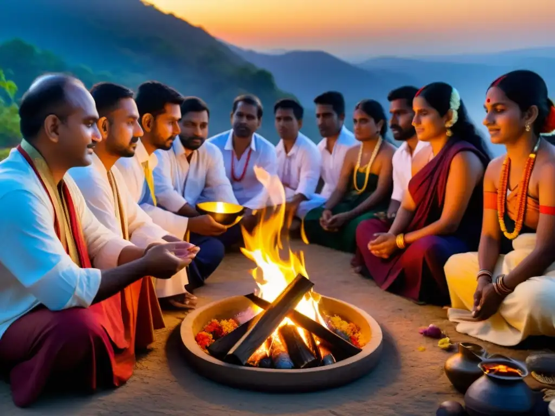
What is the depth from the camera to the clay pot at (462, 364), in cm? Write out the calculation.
Edge pixels: (480, 345), (452, 385)
Real span across the line of sight ≈ 28.3 cm
Span in the image = √((480 − 452)² + (385 − 345)²) = 49 px
Focal length ≈ 540 px
Distance = focal length × real span ÷ span in the image = 540 × 28.3 ÷ 49 = 311.9 cm
